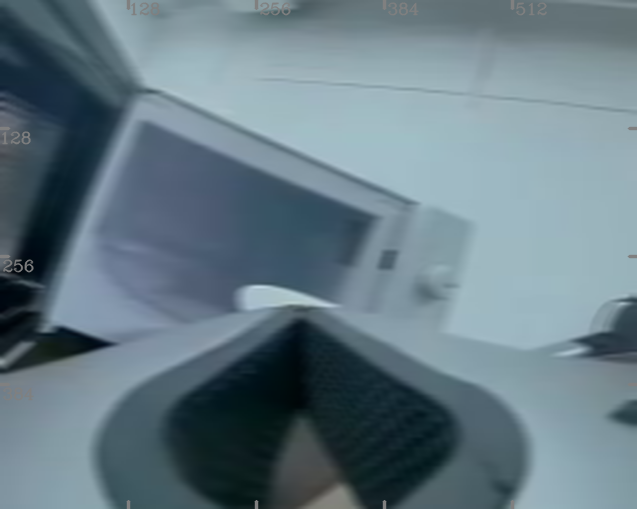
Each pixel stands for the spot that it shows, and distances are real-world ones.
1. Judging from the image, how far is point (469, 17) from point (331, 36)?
1.25 metres
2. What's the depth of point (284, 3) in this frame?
2.88 metres
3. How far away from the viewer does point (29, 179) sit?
0.20 metres
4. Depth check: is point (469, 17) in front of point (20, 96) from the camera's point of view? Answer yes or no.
no
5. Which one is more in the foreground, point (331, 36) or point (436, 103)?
point (436, 103)
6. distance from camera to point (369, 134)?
2.54 metres
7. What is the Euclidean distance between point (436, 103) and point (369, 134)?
0.54 metres
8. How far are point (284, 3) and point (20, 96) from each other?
3.62 metres
